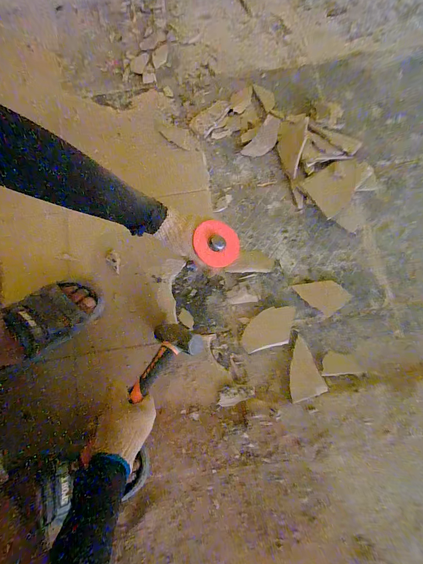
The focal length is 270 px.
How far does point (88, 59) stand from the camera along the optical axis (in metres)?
0.699

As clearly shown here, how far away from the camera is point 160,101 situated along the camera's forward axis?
26.53 inches

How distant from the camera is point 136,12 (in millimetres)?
734

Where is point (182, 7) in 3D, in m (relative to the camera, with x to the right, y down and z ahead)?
(-0.080, -0.710, 0.757)

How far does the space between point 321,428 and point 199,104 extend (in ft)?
2.457

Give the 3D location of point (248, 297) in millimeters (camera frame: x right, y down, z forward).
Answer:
(75, 36, 559)

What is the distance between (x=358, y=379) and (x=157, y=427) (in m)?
0.384

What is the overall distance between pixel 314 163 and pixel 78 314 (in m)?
0.589

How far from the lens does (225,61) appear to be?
28.10 inches

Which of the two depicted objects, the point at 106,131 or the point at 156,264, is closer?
the point at 156,264

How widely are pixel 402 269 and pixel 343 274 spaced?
0.421 feet

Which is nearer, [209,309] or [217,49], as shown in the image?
[209,309]

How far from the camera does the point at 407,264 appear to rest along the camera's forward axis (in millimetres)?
603

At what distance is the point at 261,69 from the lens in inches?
28.36

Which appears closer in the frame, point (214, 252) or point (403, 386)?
point (214, 252)

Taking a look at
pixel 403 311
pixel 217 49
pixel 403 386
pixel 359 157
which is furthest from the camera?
pixel 217 49

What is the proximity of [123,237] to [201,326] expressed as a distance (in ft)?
0.809

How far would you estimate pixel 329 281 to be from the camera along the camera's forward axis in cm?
57.6

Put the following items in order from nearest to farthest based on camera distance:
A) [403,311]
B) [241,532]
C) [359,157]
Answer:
[241,532], [403,311], [359,157]

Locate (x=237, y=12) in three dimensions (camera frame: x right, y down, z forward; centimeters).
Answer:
(6.2, -70.3, 77.2)

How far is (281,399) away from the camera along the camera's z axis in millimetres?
491

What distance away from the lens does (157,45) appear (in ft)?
2.336

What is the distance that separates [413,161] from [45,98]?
87.3 centimetres
